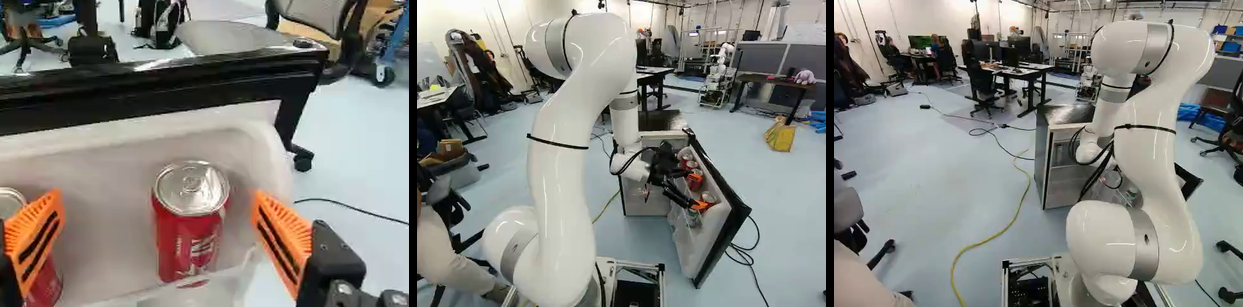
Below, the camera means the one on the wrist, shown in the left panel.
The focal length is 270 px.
What's the distance to the lone red can at x=189, y=235 from the camera position?
190 millimetres
From where the camera sits, does the spot at pixel x=217, y=7 lie nearer than the fridge door at x=112, y=164?
No
Can you tell how much farther the camera is from the spot at pixel x=317, y=127 than from the spot at pixel x=83, y=233?
1422 millimetres
From the viewpoint of this shot, is the spot at pixel x=7, y=29 under 4000 millimetres away?
Yes
Work out how far the lone red can at x=189, y=235 is from the spot at pixel x=83, y=233.
97 millimetres
depth check: the spot at pixel x=173, y=236 vs the spot at pixel x=392, y=84, which is farther
The spot at pixel x=392, y=84
Straight-line distance, the fridge door at x=112, y=164 to the spot at pixel x=173, y=236?
68 millimetres
